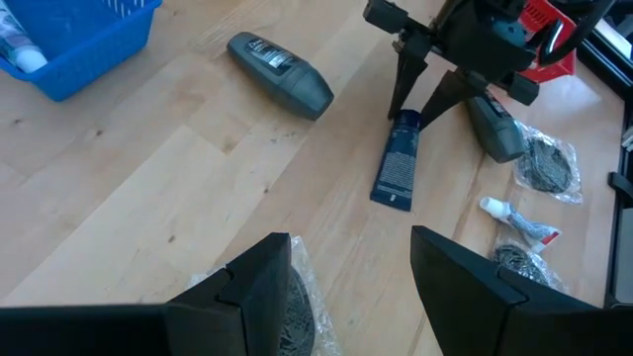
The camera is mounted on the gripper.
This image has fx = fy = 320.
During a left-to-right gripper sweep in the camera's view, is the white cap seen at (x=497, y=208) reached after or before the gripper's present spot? after
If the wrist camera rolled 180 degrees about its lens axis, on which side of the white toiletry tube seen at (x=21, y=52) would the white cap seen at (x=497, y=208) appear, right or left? left
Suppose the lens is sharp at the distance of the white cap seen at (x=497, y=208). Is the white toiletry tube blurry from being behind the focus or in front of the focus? in front of the focus
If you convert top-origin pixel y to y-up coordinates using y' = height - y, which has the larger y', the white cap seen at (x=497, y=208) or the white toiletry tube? the white toiletry tube
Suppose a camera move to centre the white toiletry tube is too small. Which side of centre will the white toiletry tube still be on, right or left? left
